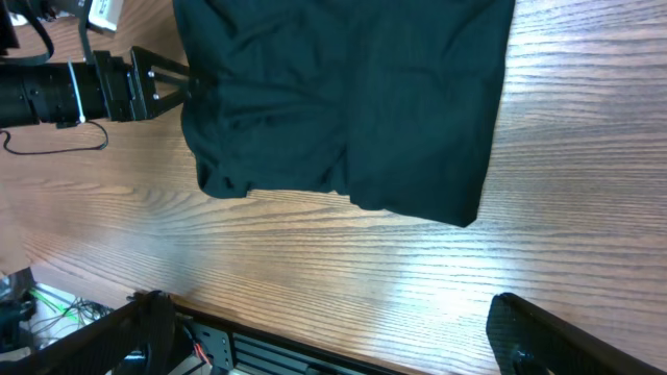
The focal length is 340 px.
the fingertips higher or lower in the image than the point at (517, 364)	higher
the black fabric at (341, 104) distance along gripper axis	273 millimeters
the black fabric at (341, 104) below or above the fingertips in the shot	above
